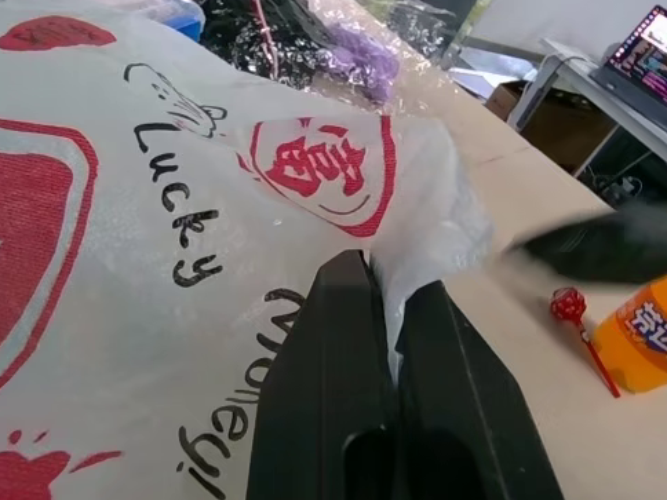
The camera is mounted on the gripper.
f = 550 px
Input: Please estimate how far point (608, 98) lies from the small red lollipop at (572, 311).
Output: approximately 1128 millimetres
Input: Depth estimate for the small red lollipop at (572, 311), please.
Output: approximately 408 millimetres
Input: With point (7, 415) as zero, what's the depth of point (608, 98)?
Output: approximately 1230 millimetres
